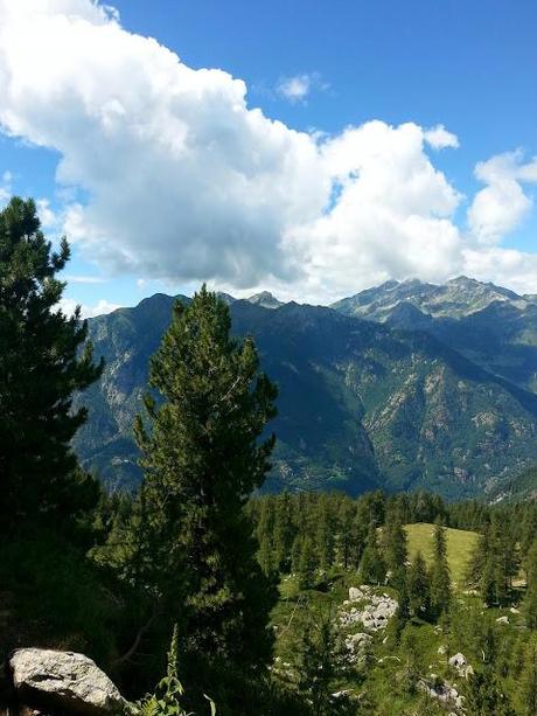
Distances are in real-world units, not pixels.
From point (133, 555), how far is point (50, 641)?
668 centimetres

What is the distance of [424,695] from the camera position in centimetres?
7056

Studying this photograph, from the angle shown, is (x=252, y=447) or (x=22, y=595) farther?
(x=252, y=447)

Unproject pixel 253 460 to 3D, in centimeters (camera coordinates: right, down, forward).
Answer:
(-66, 467, 2481)

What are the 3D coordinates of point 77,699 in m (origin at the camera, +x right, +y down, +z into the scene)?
(-3.21, 5.73, 9.16)

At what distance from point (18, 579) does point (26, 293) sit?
49.1 ft

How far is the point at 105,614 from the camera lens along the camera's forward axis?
1456 centimetres

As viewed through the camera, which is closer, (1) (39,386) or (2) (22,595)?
(2) (22,595)

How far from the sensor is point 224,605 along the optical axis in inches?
877

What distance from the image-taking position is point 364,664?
65.1m

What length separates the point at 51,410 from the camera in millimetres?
25609

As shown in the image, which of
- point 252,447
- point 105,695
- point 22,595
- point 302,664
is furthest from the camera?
point 252,447

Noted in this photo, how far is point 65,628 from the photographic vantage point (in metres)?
12.8

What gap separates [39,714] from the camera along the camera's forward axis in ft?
30.3

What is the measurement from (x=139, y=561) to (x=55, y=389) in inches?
388

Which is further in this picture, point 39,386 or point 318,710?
point 39,386

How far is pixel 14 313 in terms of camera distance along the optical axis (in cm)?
2450

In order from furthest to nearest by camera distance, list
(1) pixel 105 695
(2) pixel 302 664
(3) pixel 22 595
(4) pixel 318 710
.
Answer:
1. (2) pixel 302 664
2. (4) pixel 318 710
3. (3) pixel 22 595
4. (1) pixel 105 695

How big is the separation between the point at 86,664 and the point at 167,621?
6218 millimetres

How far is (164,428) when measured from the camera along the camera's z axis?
24250 mm

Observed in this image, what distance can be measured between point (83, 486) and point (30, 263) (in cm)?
1103

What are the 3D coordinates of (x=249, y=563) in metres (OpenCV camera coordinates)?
(-0.83, 8.80, 23.36)

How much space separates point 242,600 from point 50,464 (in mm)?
10550
